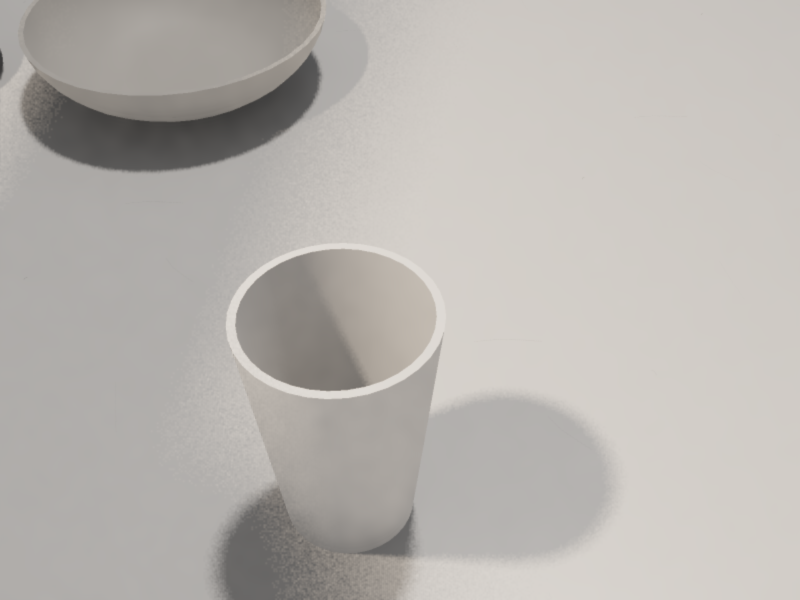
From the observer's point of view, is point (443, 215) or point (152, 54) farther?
point (152, 54)

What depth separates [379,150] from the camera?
1.862 feet

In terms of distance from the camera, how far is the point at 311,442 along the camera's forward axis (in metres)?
0.322

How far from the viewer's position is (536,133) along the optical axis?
578 millimetres

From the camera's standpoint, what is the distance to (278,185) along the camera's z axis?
545 millimetres

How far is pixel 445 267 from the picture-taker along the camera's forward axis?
0.496m

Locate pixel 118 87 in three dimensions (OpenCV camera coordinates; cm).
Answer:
(-17.1, -12.9, 61.0)

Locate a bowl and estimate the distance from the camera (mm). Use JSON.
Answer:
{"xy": [168, 52], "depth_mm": 640}

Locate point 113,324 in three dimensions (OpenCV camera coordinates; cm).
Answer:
(-13.4, 1.1, 47.0)

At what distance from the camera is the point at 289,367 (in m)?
0.373

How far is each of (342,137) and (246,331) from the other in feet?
0.856

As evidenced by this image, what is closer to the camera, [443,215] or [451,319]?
[451,319]

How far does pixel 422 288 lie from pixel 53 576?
178 millimetres

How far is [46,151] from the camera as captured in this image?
570mm

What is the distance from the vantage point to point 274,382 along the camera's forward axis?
0.306m

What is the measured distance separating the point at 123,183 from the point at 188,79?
0.101 metres

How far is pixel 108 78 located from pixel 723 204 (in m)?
0.371

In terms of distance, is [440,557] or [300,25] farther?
[300,25]
